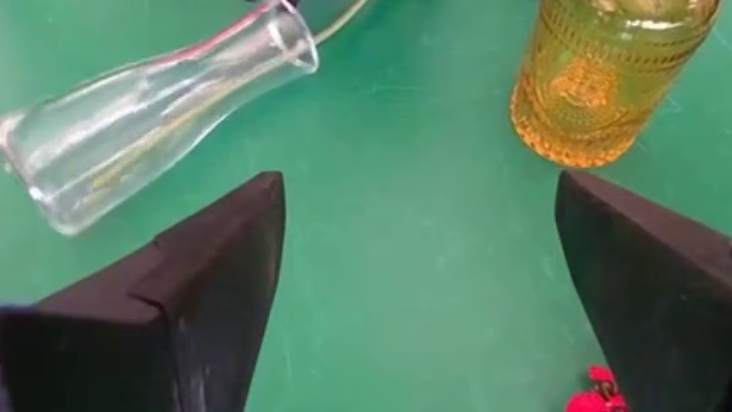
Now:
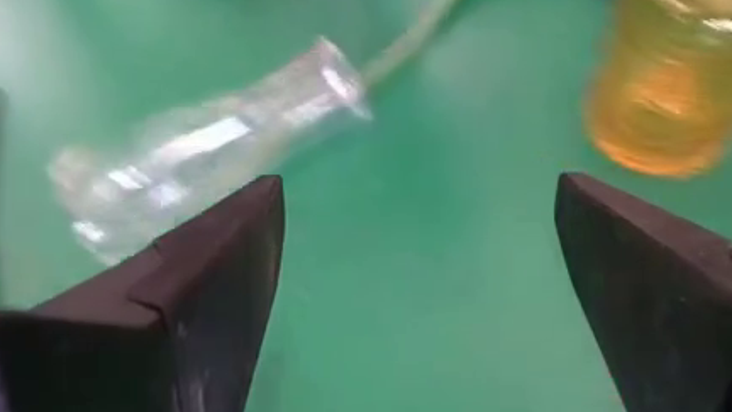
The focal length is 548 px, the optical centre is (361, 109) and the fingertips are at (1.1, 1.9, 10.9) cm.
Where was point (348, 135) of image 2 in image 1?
[288, 98]
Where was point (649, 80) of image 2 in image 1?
[572, 74]
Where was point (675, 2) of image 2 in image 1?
[601, 1]
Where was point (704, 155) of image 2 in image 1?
[618, 149]
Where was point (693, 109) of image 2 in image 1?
[610, 104]
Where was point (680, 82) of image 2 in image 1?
[599, 77]
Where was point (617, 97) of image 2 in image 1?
[542, 89]
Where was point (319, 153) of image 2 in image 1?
[256, 116]
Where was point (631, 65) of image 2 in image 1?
[556, 58]
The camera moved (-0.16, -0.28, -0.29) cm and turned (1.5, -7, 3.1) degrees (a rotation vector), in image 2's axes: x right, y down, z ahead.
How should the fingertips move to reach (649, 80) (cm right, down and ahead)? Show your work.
Same point in image 1: (572, 74)
Lens distortion: small
With the camera's turn undone = (572, 74) rotated by (-1.5, 7, -3.1) degrees = (651, 73)
Parallax in y = 73 - 80 = -7 px, too small to triangulate
Depth ~ 21.1 cm
Right of the camera = (x - centre x) * depth / focal length = (649 - 361) * 21.1 / 548 = 11.1 cm
Down from the camera = (y - centre y) * depth / focal length = (80 - 109) * 21.1 / 548 = -1.1 cm
Offset = (right, down, depth) - fingertips = (11.1, -1.1, 21.1) - (1.1, 1.9, 10.9) = (10.0, -3.0, 10.2) cm
Is that point where the fingertips would close? no
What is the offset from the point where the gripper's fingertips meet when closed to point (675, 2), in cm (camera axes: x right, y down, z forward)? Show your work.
Same point in image 1: (601, 1)
Lens distortion: small
With the camera's turn undone = (601, 1) rotated by (-1.5, 7, -3.1) degrees = (678, -6)
Parallax in y = -6 - 2 = -8 px, too small to triangulate
Depth ~ 18.7 cm
Right of the camera = (x - centre x) * depth / focal length = (675 - 361) * 18.7 / 548 = 10.7 cm
Down from the camera = (y - centre y) * depth / focal length = (2 - 109) * 18.7 / 548 = -3.7 cm
Offset = (right, down, depth) - fingertips = (10.7, -3.7, 18.7) - (1.1, 1.9, 10.9) = (9.6, -5.6, 7.8) cm
Is that point where the fingertips would close? no
